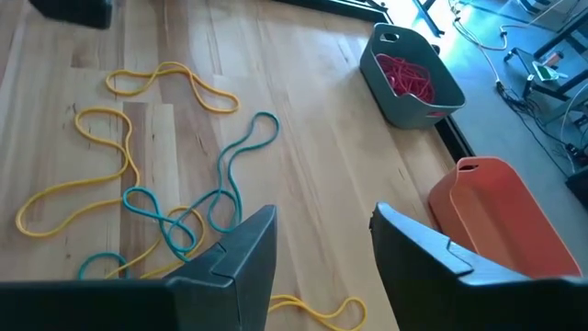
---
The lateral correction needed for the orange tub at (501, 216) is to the right.
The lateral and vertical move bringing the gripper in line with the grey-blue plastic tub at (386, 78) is 10cm to the right and 2cm up.
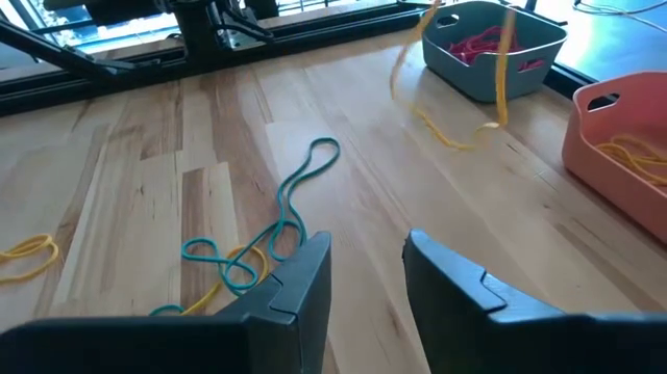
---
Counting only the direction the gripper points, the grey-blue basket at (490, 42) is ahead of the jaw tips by 34cm.
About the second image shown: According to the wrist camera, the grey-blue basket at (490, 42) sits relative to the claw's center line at 8cm up.
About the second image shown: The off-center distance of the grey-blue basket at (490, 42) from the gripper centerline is 17cm to the right.
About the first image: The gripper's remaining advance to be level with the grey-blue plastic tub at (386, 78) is 31cm.
